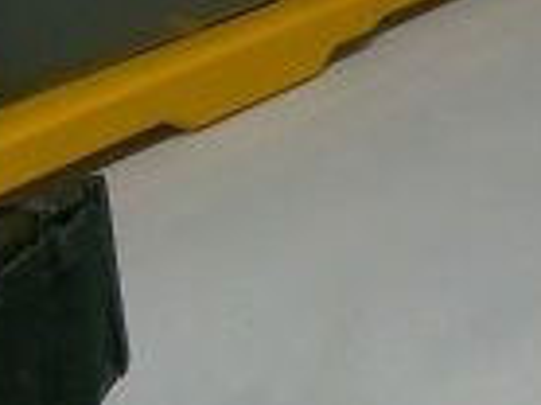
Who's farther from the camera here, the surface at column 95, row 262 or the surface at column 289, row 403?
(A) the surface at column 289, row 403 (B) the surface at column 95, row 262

A

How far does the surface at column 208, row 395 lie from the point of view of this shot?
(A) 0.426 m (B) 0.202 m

B

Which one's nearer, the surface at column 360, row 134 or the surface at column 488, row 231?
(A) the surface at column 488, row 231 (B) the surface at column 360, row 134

A

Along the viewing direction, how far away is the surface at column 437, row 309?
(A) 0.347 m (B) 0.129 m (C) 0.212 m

C

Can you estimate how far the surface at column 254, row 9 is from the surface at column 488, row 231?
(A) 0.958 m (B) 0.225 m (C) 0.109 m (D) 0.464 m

C

